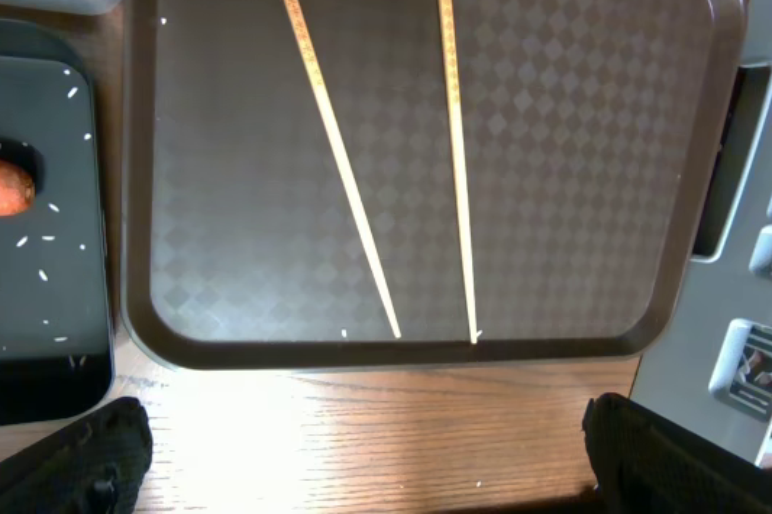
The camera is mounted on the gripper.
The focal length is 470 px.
Query: How far away from the viewer does the brown tray at pixel column 597, row 71 sit? Reply in plain English.
Result: Roughly 32.9 centimetres.
Query: How much should the hand move in the plane normal to the approach direction to point right at the brown tray at pixel column 597, row 71? Reply in plain English.
Result: Move the gripper 16.4 centimetres to the right and 4.3 centimetres up.
